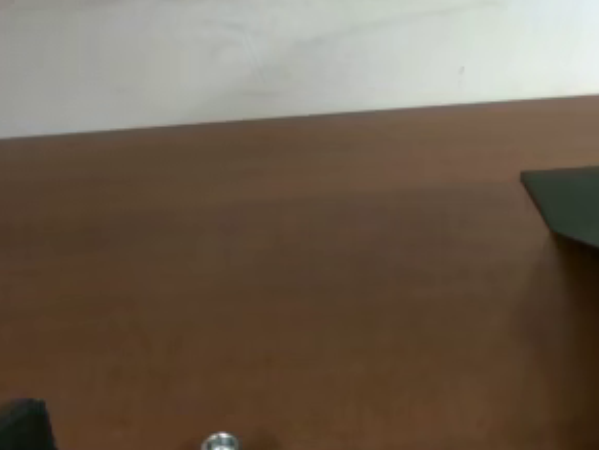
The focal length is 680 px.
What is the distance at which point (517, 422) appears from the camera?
308mm

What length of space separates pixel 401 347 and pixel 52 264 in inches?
9.30

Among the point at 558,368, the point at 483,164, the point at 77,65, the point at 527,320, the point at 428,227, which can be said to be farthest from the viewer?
the point at 77,65

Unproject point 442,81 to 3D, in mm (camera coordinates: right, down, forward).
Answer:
(135, -135, 618)

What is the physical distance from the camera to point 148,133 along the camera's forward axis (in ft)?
2.032

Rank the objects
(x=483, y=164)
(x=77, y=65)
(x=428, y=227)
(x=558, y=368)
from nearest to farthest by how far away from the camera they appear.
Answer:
(x=558, y=368) → (x=428, y=227) → (x=483, y=164) → (x=77, y=65)

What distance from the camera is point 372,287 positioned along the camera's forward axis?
40.3 centimetres

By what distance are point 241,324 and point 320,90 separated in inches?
11.86

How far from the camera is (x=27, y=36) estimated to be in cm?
59.2

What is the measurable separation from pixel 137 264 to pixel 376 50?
29.6 cm

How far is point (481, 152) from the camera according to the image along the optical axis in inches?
21.20

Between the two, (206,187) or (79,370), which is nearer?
(79,370)

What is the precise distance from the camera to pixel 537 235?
43.4 centimetres

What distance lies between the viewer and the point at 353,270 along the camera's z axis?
418mm

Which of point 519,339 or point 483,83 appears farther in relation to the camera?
point 483,83

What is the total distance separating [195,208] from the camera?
0.500 m

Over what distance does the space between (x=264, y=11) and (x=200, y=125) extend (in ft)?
0.397

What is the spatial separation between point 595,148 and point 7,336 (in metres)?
0.445

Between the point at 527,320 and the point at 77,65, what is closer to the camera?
the point at 527,320

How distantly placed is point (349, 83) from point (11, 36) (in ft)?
0.957

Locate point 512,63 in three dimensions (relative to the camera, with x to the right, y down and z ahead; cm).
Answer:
(20.1, -15.2, 61.0)

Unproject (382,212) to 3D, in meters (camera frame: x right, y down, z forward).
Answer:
(0.059, -0.009, 0.473)

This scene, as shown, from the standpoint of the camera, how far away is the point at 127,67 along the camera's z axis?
1.993 ft
